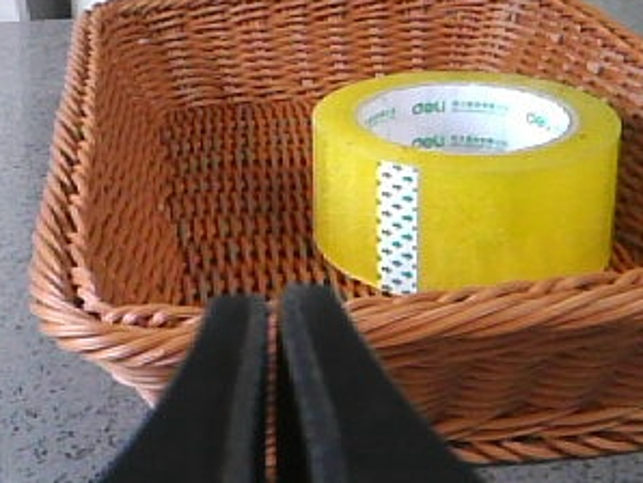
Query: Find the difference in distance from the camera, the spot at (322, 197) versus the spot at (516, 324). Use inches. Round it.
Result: 5 inches
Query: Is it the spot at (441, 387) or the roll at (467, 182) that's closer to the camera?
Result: the spot at (441, 387)
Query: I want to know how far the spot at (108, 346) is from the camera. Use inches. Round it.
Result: 9 inches
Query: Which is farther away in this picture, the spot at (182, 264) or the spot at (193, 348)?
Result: the spot at (182, 264)
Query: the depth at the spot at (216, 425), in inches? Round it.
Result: 3 inches
